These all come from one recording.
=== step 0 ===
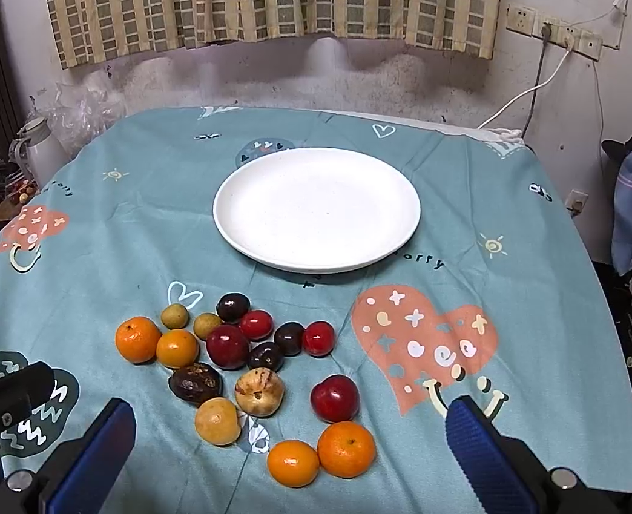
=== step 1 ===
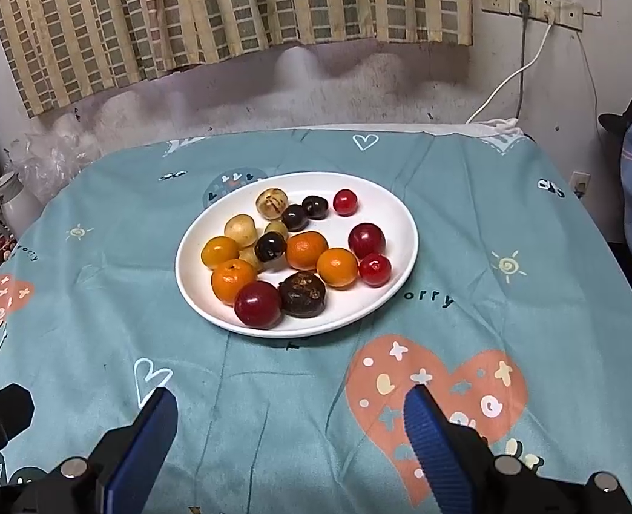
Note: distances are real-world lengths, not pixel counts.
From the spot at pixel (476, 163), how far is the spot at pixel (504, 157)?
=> I get 2.1 in.
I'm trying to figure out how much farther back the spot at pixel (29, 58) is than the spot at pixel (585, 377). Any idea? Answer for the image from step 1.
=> About 24.2 in further away.
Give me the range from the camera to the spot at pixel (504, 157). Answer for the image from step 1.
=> Roughly 19.6 in.
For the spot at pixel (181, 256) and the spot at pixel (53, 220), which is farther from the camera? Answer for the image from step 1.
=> It's the spot at pixel (53, 220).
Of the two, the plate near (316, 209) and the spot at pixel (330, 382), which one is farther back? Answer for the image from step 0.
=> The plate near (316, 209) is further away.
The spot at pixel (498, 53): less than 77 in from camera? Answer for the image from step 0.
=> Yes
